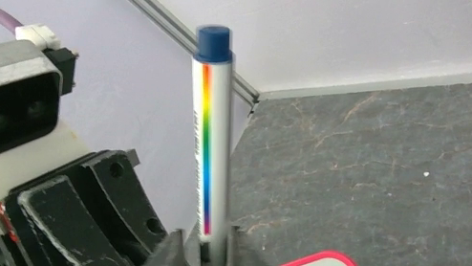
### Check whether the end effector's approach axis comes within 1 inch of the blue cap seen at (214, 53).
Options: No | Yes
No

